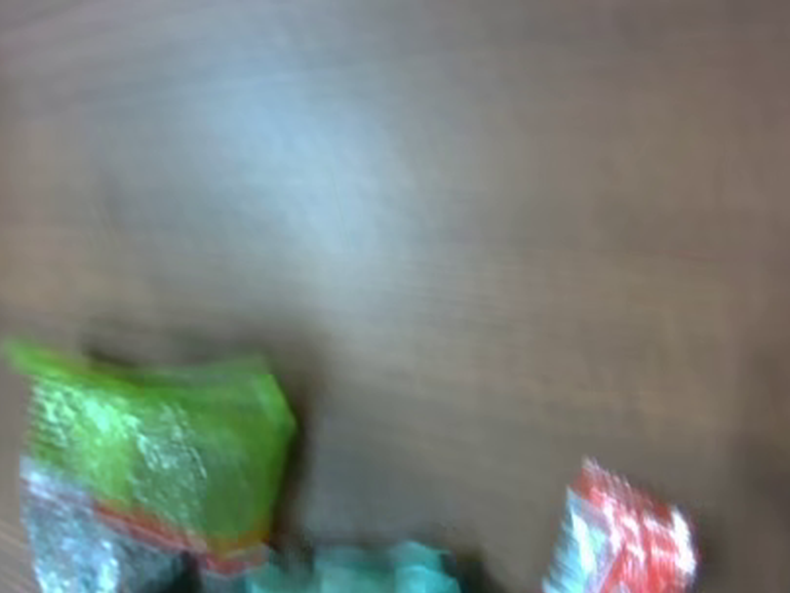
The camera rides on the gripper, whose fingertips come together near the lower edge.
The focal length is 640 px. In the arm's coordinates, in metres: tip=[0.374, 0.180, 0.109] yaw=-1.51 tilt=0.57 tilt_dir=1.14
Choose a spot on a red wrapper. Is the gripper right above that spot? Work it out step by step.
Red wrapper: pixel (619, 578)
Going straight down, the gripper lands at: (520, 402)
Error right in the image ≈ 0.033 m
Error up in the image ≈ -0.045 m
Image right, in the arm's axes = (cos(yaw), sin(yaw)) = (cos(-1.51), sin(-1.51)) = (0.061, -0.998)
Image up, in the arm's axes = (-sin(yaw), cos(yaw)) = (0.998, 0.061)
Move = error right · image right + error up · image up = 0.033 · (0.061, -0.998) + (-0.045) · (0.998, 0.061) = (-0.043, -0.036) m
Goal = tip + move = (0.374, 0.180) + (-0.043, -0.036) = (0.331, 0.144) m
Length of the move = √((-0.043)² + (-0.036)²) = 0.056 m
Lined up (within 0.02 m)? 0.056 ≥ 0.02, so no
